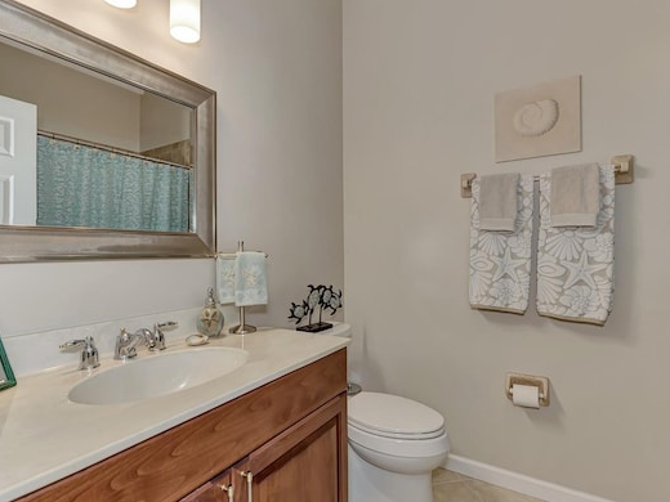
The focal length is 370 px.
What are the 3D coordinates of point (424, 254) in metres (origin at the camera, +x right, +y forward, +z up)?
(0.49, 2.06, -0.02)

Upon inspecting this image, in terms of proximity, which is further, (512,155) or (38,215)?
(512,155)

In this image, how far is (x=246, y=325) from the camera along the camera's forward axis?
147 cm

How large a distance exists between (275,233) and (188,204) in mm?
496

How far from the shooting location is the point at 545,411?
178 cm

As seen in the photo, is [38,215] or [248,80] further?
[248,80]

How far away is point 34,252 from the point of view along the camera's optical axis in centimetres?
91

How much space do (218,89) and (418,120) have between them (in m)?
1.12

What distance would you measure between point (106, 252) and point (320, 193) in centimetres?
123

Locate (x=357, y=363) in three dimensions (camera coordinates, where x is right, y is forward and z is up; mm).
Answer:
(129, 2228, -678)

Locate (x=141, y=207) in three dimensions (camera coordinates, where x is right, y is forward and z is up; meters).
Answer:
(-0.65, 1.19, 0.14)

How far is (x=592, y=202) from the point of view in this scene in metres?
1.58

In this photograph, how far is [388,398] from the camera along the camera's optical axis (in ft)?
5.74

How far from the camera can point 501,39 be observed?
187 cm

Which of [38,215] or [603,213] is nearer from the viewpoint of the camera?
[38,215]

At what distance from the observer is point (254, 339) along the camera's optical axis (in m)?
1.30

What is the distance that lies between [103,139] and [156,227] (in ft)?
1.02

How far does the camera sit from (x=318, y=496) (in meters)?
1.12

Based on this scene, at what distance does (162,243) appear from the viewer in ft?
4.04

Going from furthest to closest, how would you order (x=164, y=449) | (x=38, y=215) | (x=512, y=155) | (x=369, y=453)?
(x=512, y=155) → (x=369, y=453) → (x=38, y=215) → (x=164, y=449)

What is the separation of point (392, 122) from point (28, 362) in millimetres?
1966

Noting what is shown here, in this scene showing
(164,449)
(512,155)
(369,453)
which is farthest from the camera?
(512,155)

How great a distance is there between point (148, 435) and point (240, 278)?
31.0 inches
